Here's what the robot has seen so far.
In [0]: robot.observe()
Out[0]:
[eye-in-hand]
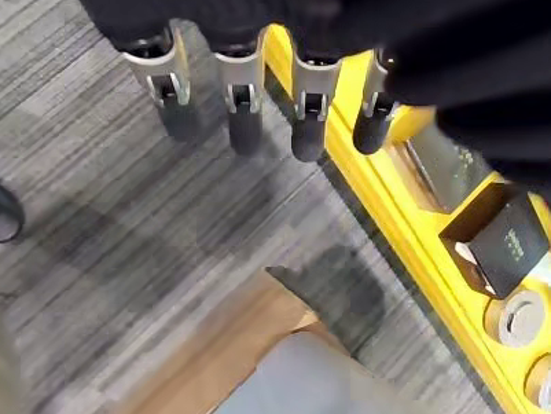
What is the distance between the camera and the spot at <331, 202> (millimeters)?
656 millimeters

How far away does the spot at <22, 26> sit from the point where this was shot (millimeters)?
519 millimeters

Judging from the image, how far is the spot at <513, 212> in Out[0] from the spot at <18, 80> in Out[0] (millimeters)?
570 millimeters

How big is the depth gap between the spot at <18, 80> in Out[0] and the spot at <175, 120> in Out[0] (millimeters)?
373 millimeters

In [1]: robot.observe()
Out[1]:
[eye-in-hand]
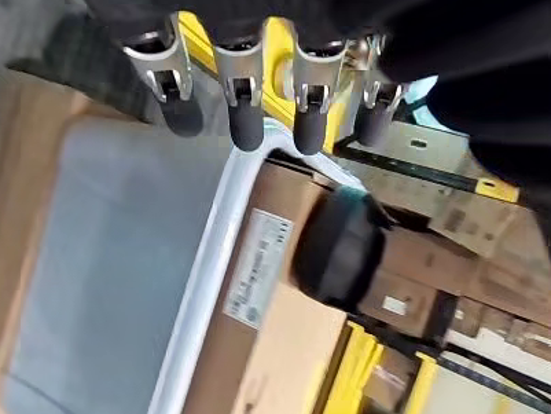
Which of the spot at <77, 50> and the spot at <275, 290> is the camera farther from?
The spot at <77, 50>

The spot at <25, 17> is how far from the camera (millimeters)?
657 millimeters

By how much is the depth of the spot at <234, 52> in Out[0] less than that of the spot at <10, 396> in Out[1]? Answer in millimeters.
451 millimeters

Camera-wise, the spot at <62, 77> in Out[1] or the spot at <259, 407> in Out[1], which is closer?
The spot at <259, 407> in Out[1]

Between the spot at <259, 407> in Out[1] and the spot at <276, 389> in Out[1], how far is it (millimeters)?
40 millimeters

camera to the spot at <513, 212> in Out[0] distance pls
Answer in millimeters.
447 millimeters

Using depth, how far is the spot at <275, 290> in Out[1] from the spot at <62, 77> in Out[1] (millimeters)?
538 millimeters

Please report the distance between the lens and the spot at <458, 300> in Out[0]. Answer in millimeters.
485 millimeters

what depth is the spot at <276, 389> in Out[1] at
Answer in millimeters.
503 millimeters

